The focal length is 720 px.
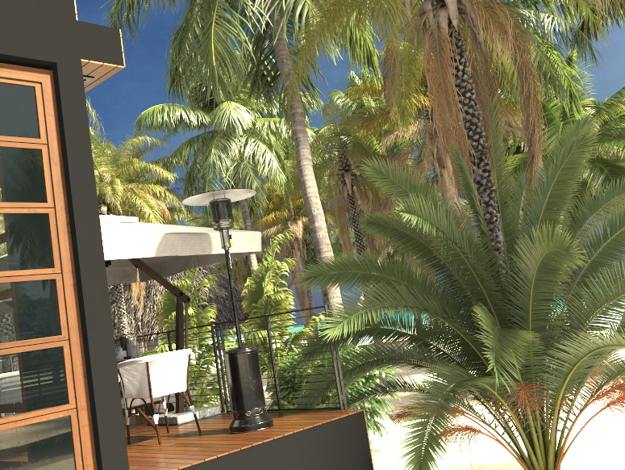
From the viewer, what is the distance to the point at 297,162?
15.5 m

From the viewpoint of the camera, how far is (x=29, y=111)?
191 inches

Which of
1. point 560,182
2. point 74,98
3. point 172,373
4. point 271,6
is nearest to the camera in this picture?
point 74,98

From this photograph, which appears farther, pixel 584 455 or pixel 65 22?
pixel 584 455

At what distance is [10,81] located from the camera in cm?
477

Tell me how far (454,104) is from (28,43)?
6.43 meters

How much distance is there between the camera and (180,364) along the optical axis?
6.61 meters

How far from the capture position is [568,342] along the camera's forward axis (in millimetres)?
7001

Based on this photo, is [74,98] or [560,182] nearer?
[74,98]

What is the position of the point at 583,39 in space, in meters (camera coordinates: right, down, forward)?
(8.13, -5.87, 21.60)

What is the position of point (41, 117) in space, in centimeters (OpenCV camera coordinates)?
(-188, -81, 490)

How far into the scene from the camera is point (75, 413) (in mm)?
4683

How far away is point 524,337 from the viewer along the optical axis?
6.28 metres

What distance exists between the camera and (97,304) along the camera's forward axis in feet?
15.9

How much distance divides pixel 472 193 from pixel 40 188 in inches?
224

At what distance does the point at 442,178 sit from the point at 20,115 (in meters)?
18.1

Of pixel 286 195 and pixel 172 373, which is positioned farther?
pixel 286 195

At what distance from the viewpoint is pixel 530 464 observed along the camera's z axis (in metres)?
7.96

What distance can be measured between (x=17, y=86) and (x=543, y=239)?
457 cm

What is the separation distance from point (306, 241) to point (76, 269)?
42860mm

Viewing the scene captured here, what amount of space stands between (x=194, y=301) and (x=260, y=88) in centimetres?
556

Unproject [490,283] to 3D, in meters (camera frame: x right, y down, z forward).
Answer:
(2.02, 0.54, 8.20)

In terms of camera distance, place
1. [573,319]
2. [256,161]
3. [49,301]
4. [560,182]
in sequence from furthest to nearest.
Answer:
[256,161]
[573,319]
[560,182]
[49,301]
